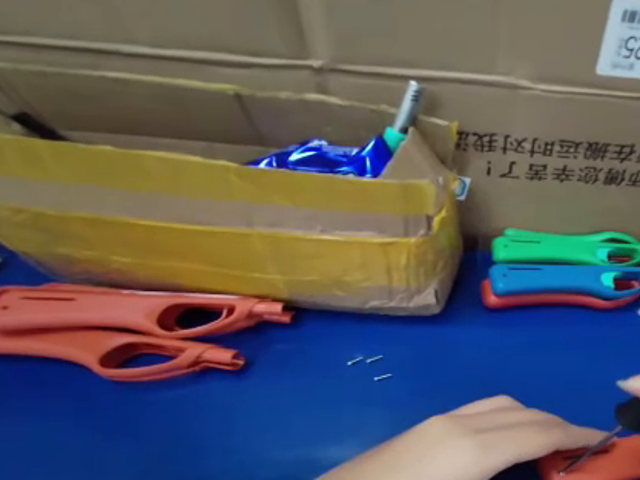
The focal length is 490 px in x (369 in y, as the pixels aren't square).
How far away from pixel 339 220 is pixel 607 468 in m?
0.23

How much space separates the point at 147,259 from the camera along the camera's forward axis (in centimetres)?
36.5

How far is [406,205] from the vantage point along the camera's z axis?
0.904 feet

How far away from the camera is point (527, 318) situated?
0.34 m

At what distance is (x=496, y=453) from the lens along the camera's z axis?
17.6 cm

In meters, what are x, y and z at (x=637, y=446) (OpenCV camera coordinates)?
(0.157, 0.140, 0.204)

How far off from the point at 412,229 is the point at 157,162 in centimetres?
12.2

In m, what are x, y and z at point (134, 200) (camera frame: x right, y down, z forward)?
(-0.085, -0.021, 0.322)

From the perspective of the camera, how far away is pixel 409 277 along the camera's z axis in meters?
0.32

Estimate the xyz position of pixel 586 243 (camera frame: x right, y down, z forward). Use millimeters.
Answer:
(207, -7, 375)

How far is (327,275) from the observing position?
33.0 centimetres

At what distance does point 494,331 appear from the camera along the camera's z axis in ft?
1.11

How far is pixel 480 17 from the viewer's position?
1.010ft

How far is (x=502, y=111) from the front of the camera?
34.5 centimetres

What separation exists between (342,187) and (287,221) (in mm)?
44
